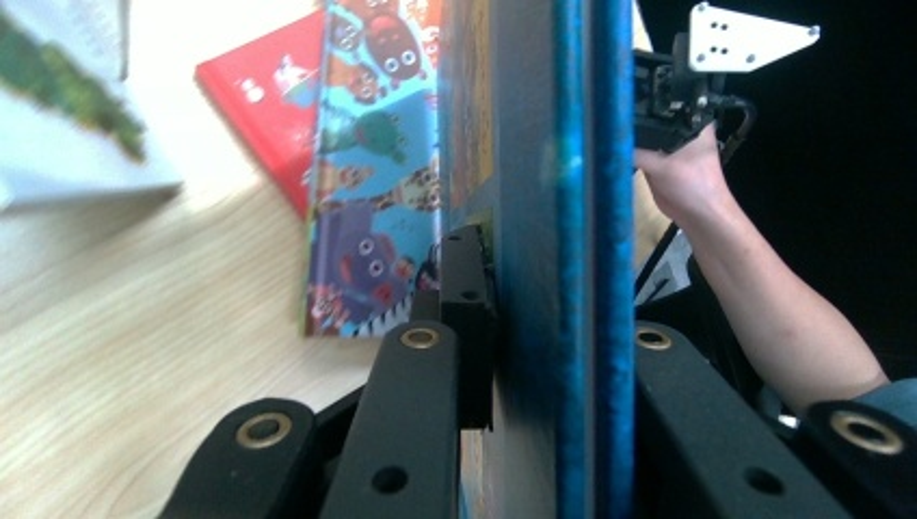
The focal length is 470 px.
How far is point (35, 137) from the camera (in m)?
0.160
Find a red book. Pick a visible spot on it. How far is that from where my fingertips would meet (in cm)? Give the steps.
Where the fingertips would meet: at (500, 267), depth ≈ 11.2 cm
Red book: at (258, 81), depth ≈ 28.3 cm
Forward = object depth − fingertip depth = 28.3 − 11.2 = 17.1 cm
Right of the fingertips ≈ -13.1 cm
Down from the fingertips ≈ -11.0 cm
Straight-line distance = √(forward² + right² + down²) = √(17.1² + (-13.1)² + (-11.0)²) = 24.2 cm
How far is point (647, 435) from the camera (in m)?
0.062
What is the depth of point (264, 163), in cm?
28.5
